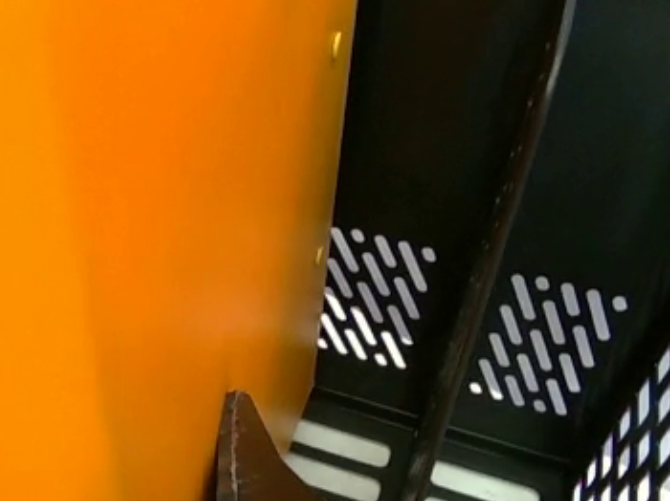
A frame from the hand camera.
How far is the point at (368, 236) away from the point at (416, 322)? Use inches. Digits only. 2.2
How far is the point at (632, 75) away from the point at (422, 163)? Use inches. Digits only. 3.2
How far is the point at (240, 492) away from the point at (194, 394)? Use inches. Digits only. 0.7
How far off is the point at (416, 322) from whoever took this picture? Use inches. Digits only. 14.7
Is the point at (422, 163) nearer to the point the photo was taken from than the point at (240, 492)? no
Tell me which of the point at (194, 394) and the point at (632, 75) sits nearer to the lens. point at (194, 394)
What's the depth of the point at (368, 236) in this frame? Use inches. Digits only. 13.6
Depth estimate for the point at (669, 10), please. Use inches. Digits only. 10.0
